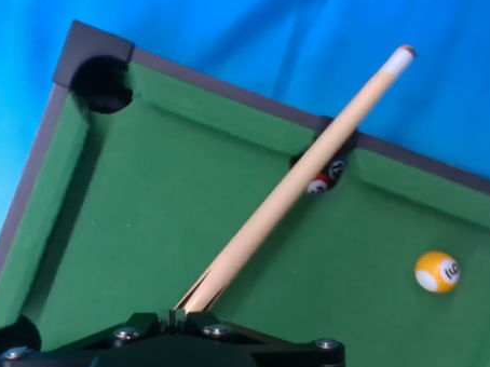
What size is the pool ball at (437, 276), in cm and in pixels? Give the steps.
Real size ≈ 2.5 cm
Opposite edges: (437, 252), (437, 293)
Size in pixels = 293 - 252 = 41 px
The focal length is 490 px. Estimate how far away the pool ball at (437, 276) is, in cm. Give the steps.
Depth = focal length × real size / size in pixels = 490 × 2.5 / 41 = 29.9 cm
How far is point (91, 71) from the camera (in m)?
0.299
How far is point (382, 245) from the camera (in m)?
0.322
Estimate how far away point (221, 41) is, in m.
0.362
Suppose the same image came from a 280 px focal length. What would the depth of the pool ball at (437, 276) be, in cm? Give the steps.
Depth = focal length × real size / size in pixels = 280 × 2.5 / 41 = 17.1 cm
